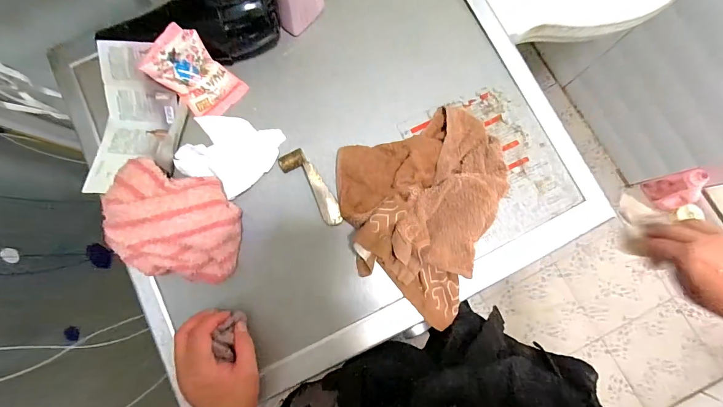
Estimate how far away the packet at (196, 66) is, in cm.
44.0
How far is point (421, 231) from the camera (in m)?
0.39
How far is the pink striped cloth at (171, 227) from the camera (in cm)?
39.2
